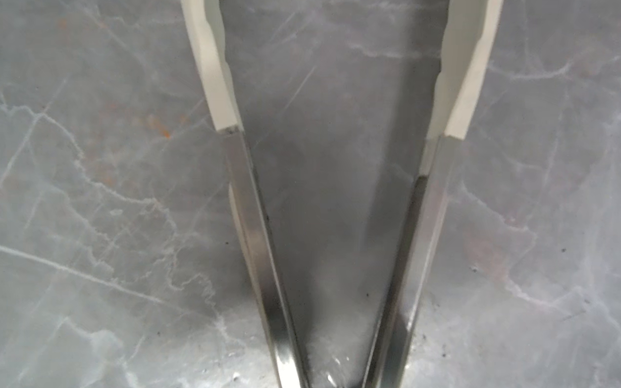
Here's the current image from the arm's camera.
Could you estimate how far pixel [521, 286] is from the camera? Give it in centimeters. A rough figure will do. 13
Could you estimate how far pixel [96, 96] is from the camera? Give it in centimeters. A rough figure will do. 12
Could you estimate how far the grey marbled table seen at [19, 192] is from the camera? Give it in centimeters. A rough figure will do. 12
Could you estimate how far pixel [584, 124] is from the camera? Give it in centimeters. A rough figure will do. 13
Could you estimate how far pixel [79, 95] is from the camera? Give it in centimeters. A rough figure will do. 12
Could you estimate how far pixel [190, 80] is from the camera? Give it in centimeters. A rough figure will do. 12
